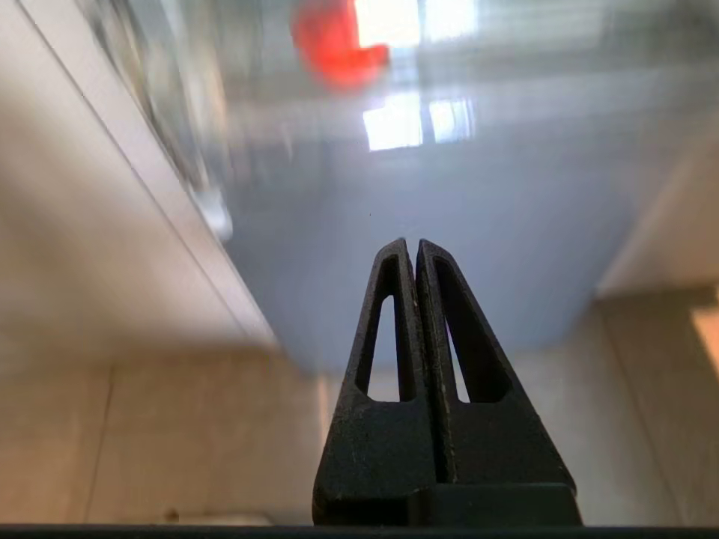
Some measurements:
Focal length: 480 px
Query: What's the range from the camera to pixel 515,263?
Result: 0.804 m
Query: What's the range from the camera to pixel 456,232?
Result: 0.710 m
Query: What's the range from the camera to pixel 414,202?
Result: 0.643 m
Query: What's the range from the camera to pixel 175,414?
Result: 1.137 m
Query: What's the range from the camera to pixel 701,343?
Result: 1.134 m
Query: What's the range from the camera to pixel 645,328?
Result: 1.164 m
